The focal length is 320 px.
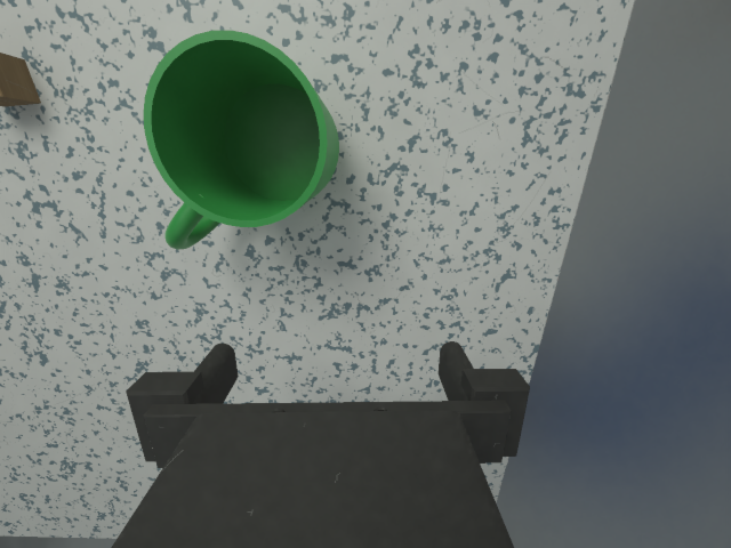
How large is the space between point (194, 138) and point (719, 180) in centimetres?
124.0

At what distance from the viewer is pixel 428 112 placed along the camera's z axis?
0.638ft

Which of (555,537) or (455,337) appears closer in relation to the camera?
(455,337)

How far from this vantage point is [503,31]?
0.18 metres

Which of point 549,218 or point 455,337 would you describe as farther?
point 455,337

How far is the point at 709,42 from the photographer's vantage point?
0.74 metres

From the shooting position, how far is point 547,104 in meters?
0.19

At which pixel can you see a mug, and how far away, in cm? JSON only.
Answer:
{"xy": [235, 134], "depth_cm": 19.4}

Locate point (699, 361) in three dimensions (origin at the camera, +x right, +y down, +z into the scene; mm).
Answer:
(1081, 283, 1035)

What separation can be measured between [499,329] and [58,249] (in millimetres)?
321

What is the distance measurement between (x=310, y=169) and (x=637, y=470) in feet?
5.43

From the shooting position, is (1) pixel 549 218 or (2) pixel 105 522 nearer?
(1) pixel 549 218

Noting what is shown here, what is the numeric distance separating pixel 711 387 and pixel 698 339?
0.21 meters

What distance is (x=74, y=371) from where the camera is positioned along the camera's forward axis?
25.4 centimetres

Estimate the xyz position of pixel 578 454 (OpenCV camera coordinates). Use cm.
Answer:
(77.6, 66.0, 116.5)

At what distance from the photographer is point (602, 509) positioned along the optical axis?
1.26 m

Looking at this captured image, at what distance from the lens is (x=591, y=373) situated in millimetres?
1046

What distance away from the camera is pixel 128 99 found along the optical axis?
0.19 metres
